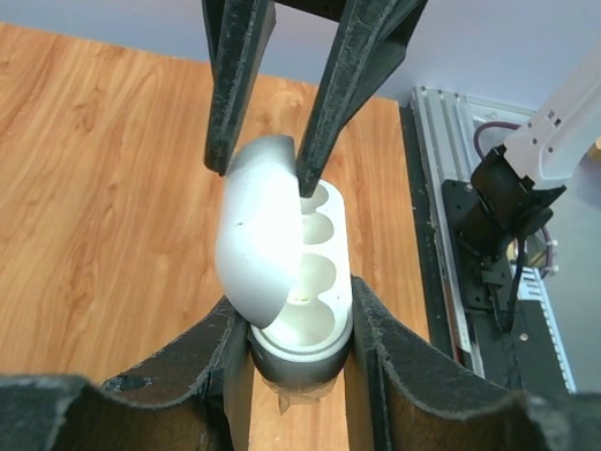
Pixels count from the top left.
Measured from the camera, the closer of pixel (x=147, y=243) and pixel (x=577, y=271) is pixel (x=147, y=243).
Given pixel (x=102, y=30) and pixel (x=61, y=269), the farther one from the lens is pixel (x=102, y=30).
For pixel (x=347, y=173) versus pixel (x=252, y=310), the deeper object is pixel (x=347, y=173).
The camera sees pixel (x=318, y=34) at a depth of 74.1 cm.
